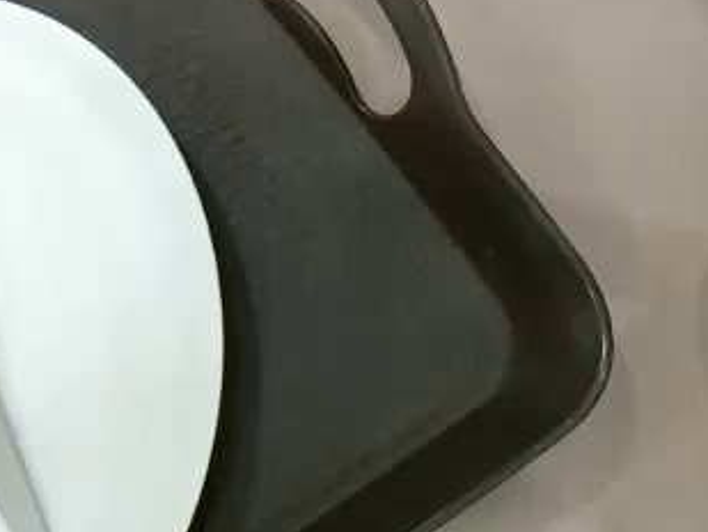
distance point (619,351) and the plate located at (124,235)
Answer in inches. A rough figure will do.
Around 6 inches
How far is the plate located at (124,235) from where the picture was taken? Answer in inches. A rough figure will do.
Around 9 inches
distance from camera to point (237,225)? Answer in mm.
Around 250 millimetres
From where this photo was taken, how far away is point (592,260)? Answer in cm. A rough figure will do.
Around 25 centimetres
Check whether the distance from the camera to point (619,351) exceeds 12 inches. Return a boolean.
False
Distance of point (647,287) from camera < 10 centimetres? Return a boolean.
False
